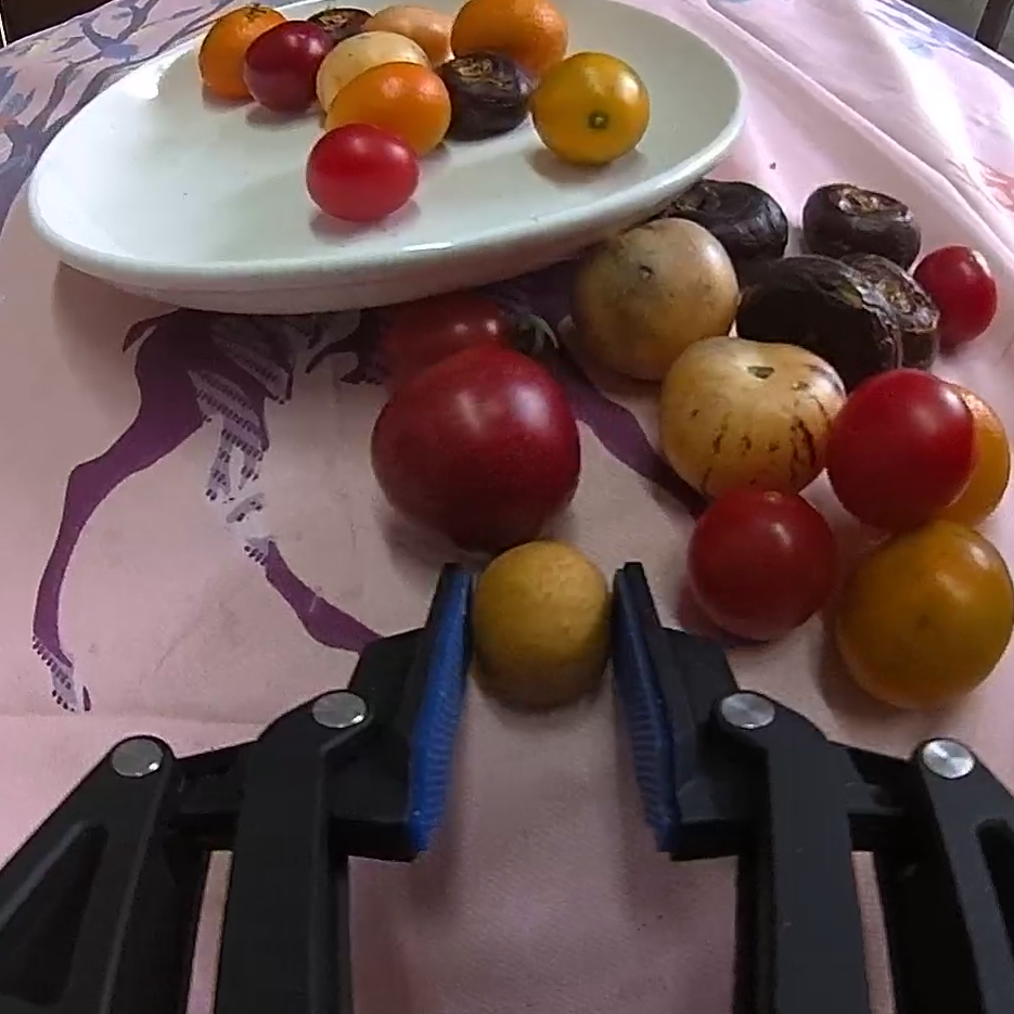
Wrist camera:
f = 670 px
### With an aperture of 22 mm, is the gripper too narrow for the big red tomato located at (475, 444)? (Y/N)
Y

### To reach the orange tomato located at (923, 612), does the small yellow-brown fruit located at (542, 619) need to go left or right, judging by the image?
right

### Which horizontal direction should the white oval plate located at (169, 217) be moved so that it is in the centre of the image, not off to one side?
right

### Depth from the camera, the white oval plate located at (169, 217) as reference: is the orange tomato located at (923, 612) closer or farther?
closer

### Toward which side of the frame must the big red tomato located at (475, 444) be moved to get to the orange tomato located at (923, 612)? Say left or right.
right

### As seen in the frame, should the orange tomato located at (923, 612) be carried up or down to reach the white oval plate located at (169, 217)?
up

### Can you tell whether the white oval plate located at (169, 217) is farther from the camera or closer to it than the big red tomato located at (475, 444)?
farther

